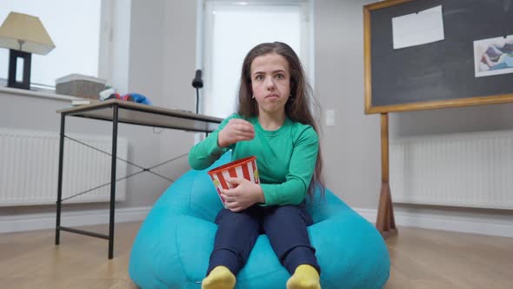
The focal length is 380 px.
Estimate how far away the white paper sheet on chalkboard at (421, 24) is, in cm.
238.1
